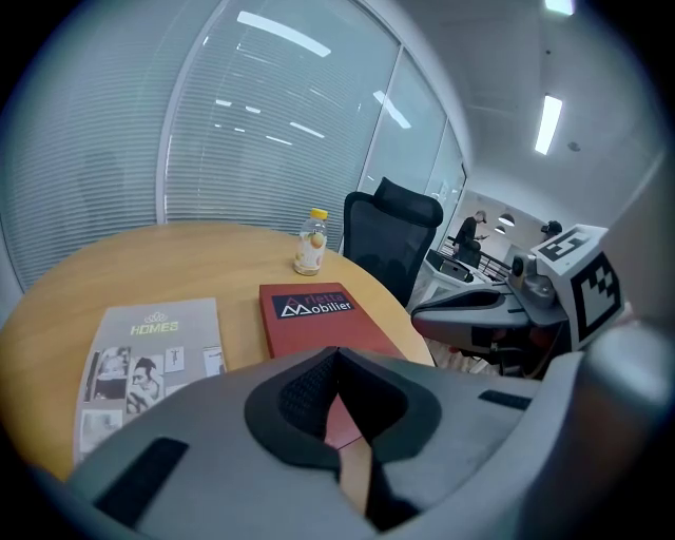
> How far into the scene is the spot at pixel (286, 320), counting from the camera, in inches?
8.2 inches from the camera.
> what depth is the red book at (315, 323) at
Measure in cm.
The depth is 21.9 centimetres.
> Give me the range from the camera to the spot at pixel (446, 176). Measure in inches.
Its depth is about 71.1 inches.
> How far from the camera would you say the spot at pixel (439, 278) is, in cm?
Somewhere near 78.7 centimetres.
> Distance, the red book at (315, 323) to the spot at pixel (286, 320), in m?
About 0.041 metres, straight-line.
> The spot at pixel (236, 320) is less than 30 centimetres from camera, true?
yes
